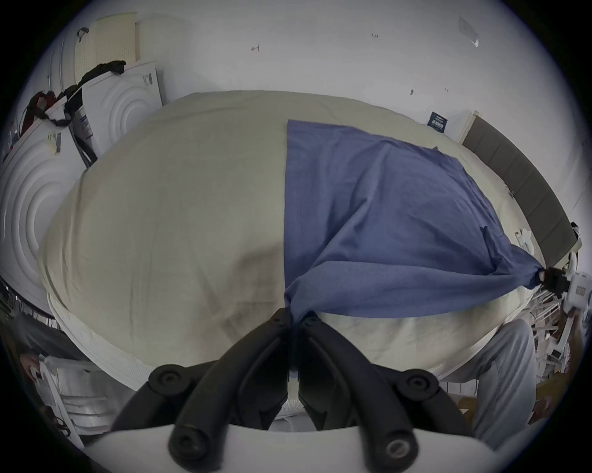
Q: Does the gap between the lens and the spot at pixel (171, 160) exceed 50 centimetres?
[A] Yes
[B] No
A: [B]
Q: Work out how far the spot at pixel (193, 276) is from the camera's viewpoint.
[A] 16.2 centimetres
[B] 9.3 centimetres
[C] 28.3 centimetres
A: [A]
Q: Is the spot at pixel (441, 168) in excess of 69 centimetres from the lens?
[A] No
[B] Yes
A: [A]
Q: Where along the depth axis is the spot at pixel (224, 141), counting from the camera?
[A] 62.5 centimetres
[B] 30.9 centimetres
[C] 126.4 centimetres
A: [B]
Q: Depth estimate for the spot at pixel (417, 353), please.
[A] 27.3 centimetres
[B] 105.2 centimetres
[C] 53.6 centimetres
[D] 13.9 centimetres
A: [D]
